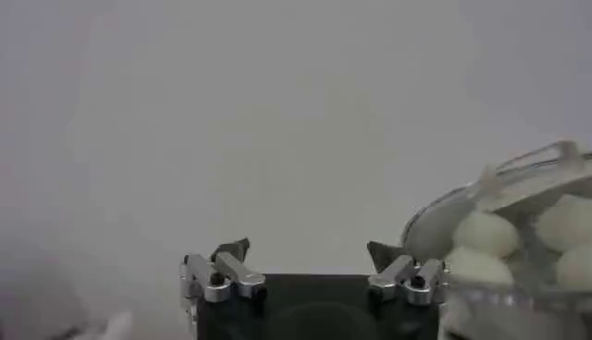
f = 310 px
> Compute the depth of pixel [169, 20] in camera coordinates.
It's roughly 51.7 centimetres from the lens.
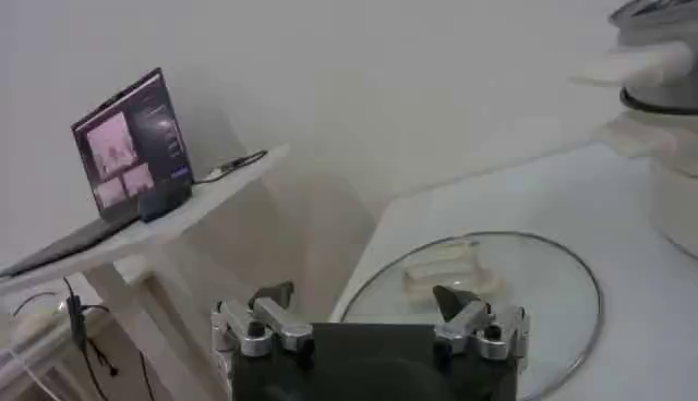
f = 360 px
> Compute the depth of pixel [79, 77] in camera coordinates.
It's roughly 98.4 centimetres from the lens.
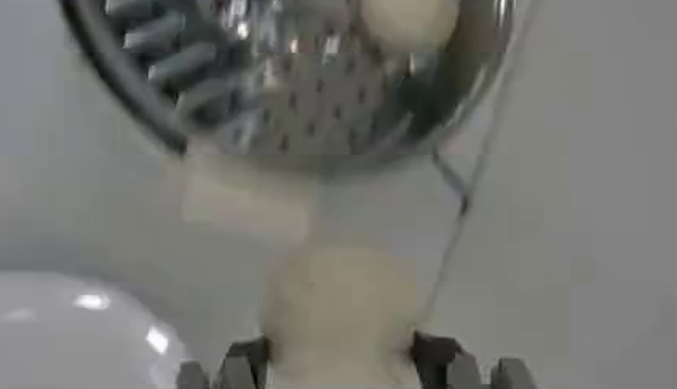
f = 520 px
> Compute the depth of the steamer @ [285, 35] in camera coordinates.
It's roughly 37.0 centimetres from the lens.
